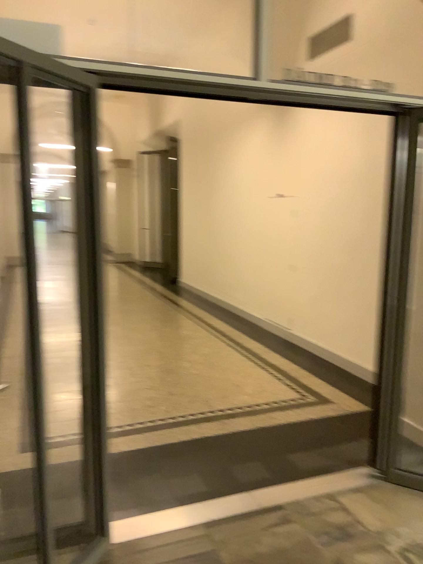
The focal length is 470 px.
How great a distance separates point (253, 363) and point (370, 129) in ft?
8.33

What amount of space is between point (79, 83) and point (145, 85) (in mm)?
321

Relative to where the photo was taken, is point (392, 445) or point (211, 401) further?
point (211, 401)

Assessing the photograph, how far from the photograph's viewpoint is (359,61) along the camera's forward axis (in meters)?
4.45

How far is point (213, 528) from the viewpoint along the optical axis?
92.1 inches

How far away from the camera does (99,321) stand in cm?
214

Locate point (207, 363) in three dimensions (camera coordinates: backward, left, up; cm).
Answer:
(-486, 4, -91)

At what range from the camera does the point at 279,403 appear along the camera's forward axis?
3.88 metres

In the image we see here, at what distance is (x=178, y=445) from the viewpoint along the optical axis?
3148 millimetres

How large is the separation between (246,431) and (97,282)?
1.83 meters

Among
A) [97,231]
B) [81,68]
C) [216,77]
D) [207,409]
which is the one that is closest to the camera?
[81,68]

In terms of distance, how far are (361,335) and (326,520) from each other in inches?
94.2

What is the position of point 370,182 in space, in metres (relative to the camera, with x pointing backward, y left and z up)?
(-4.34, -1.47, 0.86)

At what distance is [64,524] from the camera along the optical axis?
2.09 m

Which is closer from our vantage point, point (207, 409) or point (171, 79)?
point (171, 79)

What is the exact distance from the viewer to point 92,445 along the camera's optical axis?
2111mm

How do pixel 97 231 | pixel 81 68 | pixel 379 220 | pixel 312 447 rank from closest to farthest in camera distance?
1. pixel 81 68
2. pixel 97 231
3. pixel 312 447
4. pixel 379 220

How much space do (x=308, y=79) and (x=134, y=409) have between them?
268 cm

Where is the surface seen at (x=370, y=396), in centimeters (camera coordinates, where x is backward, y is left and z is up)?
(-384, -131, -99)

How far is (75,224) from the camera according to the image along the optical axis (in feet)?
6.56

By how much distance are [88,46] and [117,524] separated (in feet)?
7.49

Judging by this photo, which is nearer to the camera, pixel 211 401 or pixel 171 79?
pixel 171 79

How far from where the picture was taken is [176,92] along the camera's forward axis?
6.95 feet
